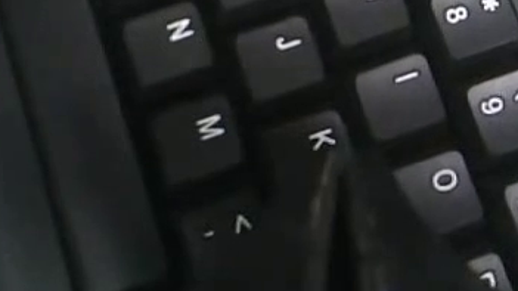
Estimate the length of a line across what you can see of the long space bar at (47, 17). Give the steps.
Physical size ≈ 1.7 cm
Edge pixels: (5, 30), (89, 6)
Size in pixels = √((89 − 5)² + (30 − 6)²) = 87 px
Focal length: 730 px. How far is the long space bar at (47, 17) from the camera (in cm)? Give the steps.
Distance from the camera = focal length × physical size ÷ size in pixels = 730 × 1.7 ÷ 87 = 14.3 cm
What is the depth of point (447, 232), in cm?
13.3
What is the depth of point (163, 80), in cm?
13.7
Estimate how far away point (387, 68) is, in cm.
13.7
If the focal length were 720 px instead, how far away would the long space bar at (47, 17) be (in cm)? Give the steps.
Distance from the camera = focal length × physical size ÷ size in pixels = 720 × 1.7 ÷ 87 = 14.1 cm
